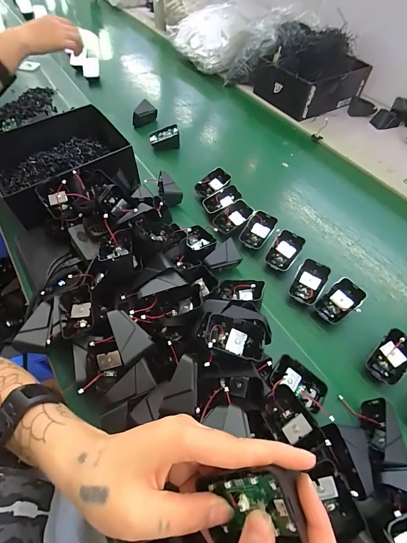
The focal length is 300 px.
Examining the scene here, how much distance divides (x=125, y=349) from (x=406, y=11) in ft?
3.22

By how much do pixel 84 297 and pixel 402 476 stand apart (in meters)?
0.41

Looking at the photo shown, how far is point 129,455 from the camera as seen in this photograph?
0.614 feet

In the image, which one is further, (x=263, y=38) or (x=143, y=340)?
(x=263, y=38)

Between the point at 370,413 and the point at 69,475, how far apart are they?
0.34m

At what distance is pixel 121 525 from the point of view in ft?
0.56

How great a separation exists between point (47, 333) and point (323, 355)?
0.38 meters

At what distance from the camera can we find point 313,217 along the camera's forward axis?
573 millimetres

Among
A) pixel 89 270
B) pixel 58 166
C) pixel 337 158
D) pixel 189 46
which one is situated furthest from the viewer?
pixel 189 46

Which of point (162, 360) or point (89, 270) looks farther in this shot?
point (89, 270)

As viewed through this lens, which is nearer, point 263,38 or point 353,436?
point 353,436

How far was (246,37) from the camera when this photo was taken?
2.802ft

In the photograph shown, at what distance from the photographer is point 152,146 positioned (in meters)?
0.69

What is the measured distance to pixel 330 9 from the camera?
0.80m

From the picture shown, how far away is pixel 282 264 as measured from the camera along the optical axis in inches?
19.43

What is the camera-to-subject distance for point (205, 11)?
0.92m

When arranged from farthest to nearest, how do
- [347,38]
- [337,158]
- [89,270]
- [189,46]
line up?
[189,46] > [347,38] > [337,158] > [89,270]

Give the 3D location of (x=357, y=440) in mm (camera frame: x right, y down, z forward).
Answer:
(168, 184, 327)

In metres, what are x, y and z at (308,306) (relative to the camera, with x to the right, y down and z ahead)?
(0.165, 0.055, 0.469)

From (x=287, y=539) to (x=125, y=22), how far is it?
170.5cm

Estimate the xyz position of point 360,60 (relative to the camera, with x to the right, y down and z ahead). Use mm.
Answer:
(421, -566, 804)

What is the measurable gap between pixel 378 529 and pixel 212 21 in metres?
1.20

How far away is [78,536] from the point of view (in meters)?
0.28
